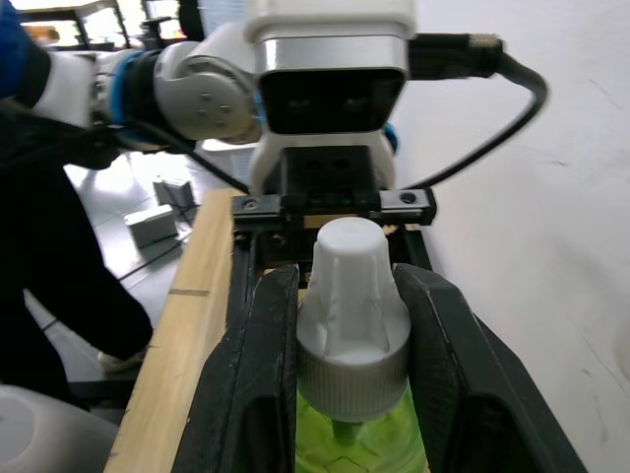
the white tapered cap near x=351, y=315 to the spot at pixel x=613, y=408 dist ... 19 cm
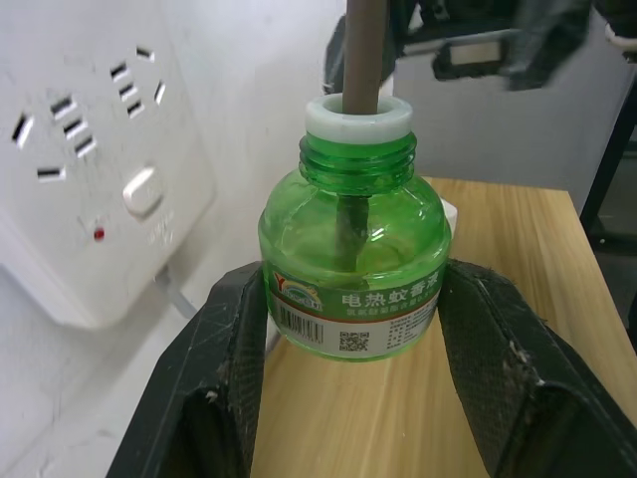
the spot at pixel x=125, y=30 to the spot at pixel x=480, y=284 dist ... 13 cm
